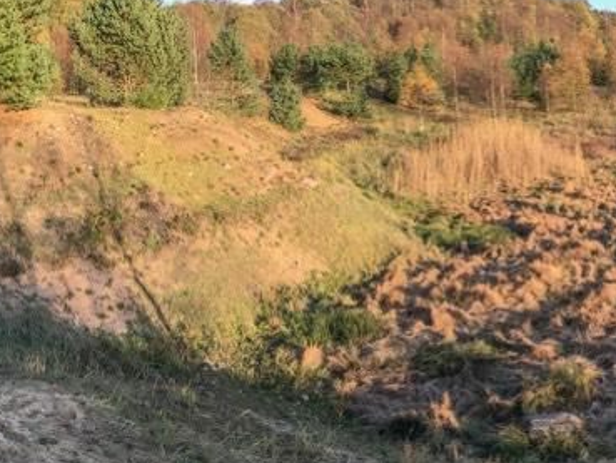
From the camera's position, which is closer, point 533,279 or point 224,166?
point 533,279

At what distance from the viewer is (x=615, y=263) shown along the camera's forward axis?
21.7 meters

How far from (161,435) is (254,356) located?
21.1 ft

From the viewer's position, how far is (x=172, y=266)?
59.6 ft

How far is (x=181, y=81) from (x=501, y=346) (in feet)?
48.2

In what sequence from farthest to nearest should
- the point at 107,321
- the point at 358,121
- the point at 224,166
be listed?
the point at 358,121
the point at 224,166
the point at 107,321

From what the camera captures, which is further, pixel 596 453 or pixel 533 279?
pixel 533 279

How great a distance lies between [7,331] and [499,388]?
24.8ft

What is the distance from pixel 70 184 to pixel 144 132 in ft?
12.9

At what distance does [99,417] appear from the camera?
9408 millimetres

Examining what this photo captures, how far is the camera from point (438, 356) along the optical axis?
15.2 meters

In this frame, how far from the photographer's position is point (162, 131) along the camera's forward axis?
78.8 feet

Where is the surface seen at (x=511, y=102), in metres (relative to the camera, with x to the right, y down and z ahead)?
(14.65, -9.34, 63.34)

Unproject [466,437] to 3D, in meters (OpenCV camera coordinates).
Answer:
(2.18, 2.85, 12.09)

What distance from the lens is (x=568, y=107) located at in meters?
60.6

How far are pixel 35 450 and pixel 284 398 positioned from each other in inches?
242

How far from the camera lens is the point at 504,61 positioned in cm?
6606

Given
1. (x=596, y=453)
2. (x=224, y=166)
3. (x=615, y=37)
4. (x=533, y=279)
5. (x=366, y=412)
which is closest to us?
(x=596, y=453)

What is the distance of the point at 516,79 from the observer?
62652mm

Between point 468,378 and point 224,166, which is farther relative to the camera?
point 224,166

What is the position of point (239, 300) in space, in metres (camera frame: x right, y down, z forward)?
(-1.28, 1.35, 17.92)

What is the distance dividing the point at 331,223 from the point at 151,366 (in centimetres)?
976

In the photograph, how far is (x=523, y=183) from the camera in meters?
33.1
